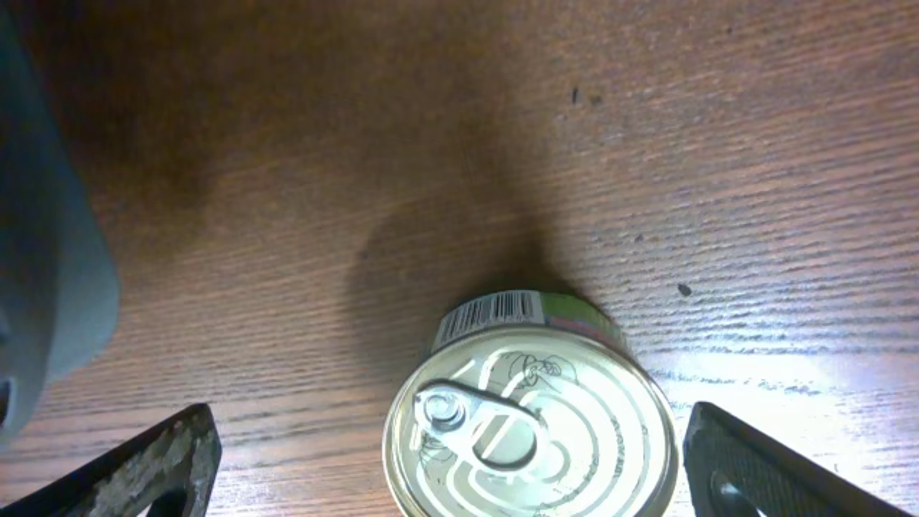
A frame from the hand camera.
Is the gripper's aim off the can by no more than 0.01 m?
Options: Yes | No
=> No
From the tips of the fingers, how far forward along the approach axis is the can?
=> 0.019 m
